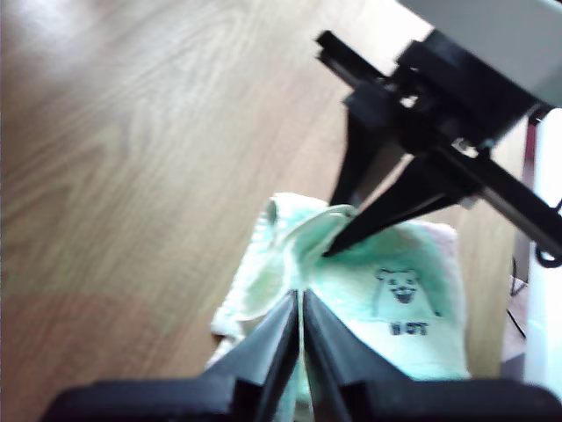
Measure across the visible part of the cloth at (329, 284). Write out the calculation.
Physical size: about 12.6 cm
Edges: (233, 277), (462, 294)
Apparent size = sqrt((462 - 233)^2 + (294 - 277)^2) = 230 px
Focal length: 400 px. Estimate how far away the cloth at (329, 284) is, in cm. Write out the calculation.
Depth = focal length * physical size / apparent size = 400 * 12.6 / 230 = 21.9 cm
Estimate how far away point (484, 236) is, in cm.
29.5
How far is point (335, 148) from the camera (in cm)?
30.3
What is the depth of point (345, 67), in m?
0.228
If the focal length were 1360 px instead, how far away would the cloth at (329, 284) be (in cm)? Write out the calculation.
Depth = focal length * physical size / apparent size = 1360 * 12.6 / 230 = 74.5 cm
